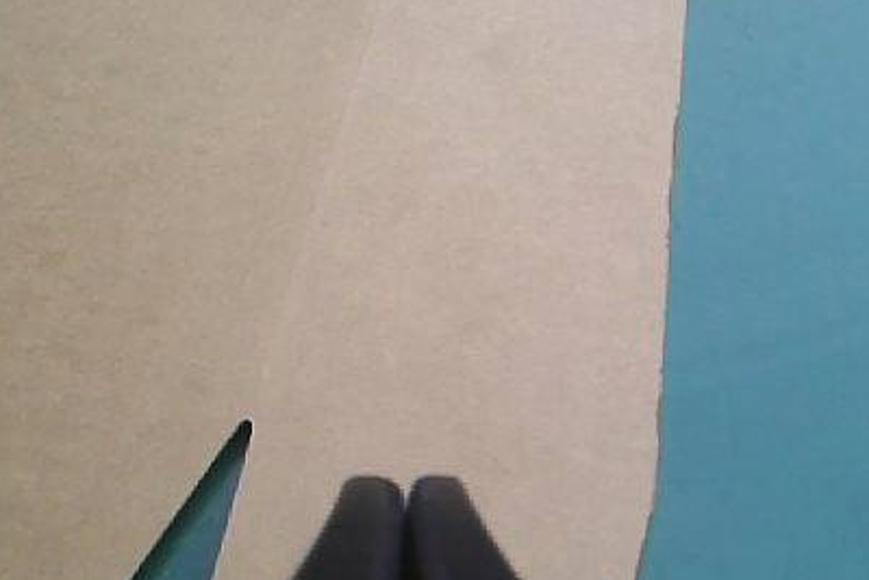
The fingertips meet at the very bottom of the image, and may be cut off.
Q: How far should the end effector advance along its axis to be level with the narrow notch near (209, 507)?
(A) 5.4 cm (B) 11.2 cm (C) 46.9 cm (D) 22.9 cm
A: (B)
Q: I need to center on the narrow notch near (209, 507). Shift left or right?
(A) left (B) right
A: (A)
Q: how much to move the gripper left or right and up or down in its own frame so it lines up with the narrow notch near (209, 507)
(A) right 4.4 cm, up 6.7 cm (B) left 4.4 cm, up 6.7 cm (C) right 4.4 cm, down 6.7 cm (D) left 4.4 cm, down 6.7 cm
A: (D)
